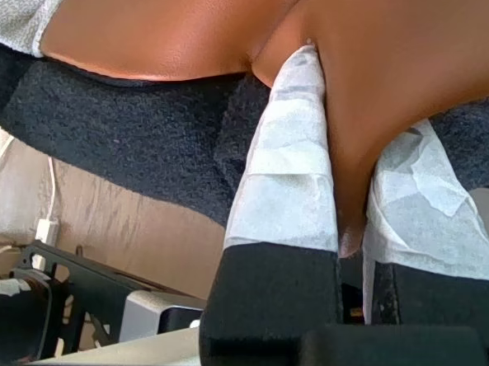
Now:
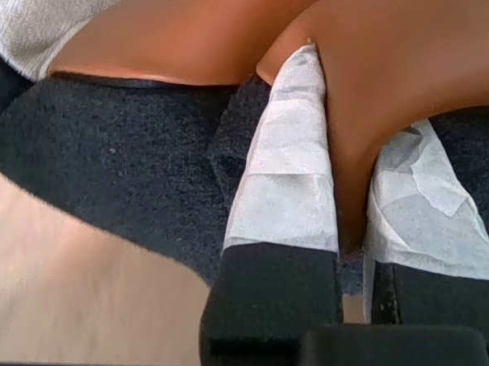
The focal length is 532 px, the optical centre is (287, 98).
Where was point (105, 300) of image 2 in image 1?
hidden
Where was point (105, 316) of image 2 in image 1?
hidden
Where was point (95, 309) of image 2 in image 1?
hidden
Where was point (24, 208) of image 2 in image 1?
hidden
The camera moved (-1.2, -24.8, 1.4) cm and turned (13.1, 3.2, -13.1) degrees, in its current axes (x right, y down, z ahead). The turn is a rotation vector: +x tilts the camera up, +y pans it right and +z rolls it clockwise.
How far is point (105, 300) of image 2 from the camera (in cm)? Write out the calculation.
Same point in image 1: hidden, so can't triangulate
Depth ≈ 125.6 cm
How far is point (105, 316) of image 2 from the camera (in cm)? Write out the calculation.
Same point in image 1: hidden, so can't triangulate
Depth ≈ 123.1 cm
